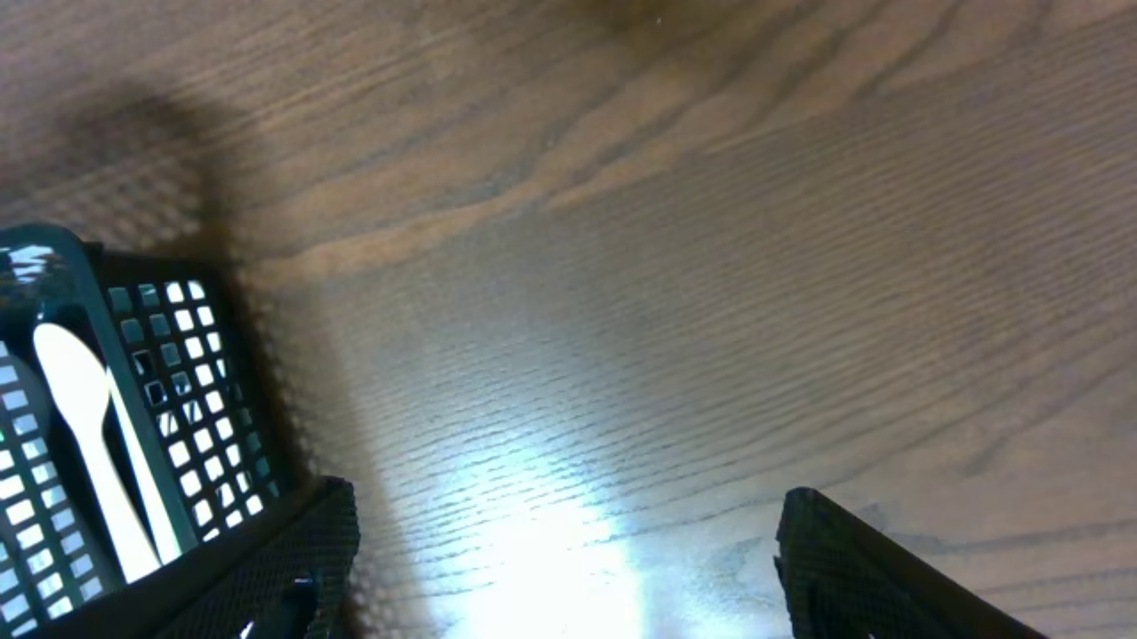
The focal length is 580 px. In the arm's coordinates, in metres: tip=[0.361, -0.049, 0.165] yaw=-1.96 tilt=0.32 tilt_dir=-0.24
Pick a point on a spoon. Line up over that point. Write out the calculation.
Spoon: at (73, 366)
Spot straight below the gripper: (584, 351)
Offset right in the picture ≈ -0.242 m
Offset up in the picture ≈ -0.009 m
Picture right, in the arm's axes = (cos(yaw), sin(yaw)) = (cos(-1.96), sin(-1.96)) = (-0.379, -0.925)
Picture up, in the arm's axes = (-sin(yaw), cos(yaw)) = (0.925, -0.379)
Move = offset right × picture right + offset up × picture up = -0.242 × (-0.379, -0.925) + (-0.009) × (0.925, -0.379) = (0.083, 0.227) m
New position = tip + move = (0.361, -0.049) + (0.083, 0.227) = (0.444, 0.178) m
Distance to move = √(0.083² + 0.227²) = 0.242 m
Lined up before moving (within 0.02 m)? 0.242 ≥ 0.02, so no
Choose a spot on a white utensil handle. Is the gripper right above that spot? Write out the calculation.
White utensil handle: at (128, 535)
Spot straight below the gripper: (584, 351)
Offset right in the picture ≈ -0.224 m
Offset up in the picture ≈ -0.094 m
Picture right, in the arm's axes = (cos(yaw), sin(yaw)) = (cos(-1.96), sin(-1.96)) = (-0.379, -0.925)
Picture up, in the arm's axes = (-sin(yaw), cos(yaw)) = (0.925, -0.379)
Move = offset right × picture right + offset up × picture up = -0.224 × (-0.379, -0.925) + (-0.094) × (0.925, -0.379) = (-0.002, 0.243) m
New position = tip + move = (0.361, -0.049) + (-0.002, 0.243) = (0.359, 0.194) m
Distance to move = √((-0.002)² + 0.243²) = 0.243 m
Lined up (within 0.02 m)? 0.243 ≥ 0.02, so no
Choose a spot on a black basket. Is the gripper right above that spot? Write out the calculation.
Black basket: at (144, 307)
Spot straight below the gripper: (584, 351)
Offset right in the picture ≈ -0.165 m
Offset up in the picture ≈ 0.024 m
Picture right, in the arm's axes = (cos(yaw), sin(yaw)) = (cos(-1.96), sin(-1.96)) = (-0.379, -0.925)
Picture up, in the arm's axes = (-sin(yaw), cos(yaw)) = (0.925, -0.379)
Move = offset right × picture right + offset up × picture up = -0.165 × (-0.379, -0.925) + 0.024 × (0.925, -0.379) = (0.085, 0.144) m
New position = tip + move = (0.361, -0.049) + (0.085, 0.144) = (0.446, 0.095) m
Distance to move = √(0.085² + 0.144²) = 0.167 m
Lined up (within 0.02 m)? 0.167 ≥ 0.02, so no
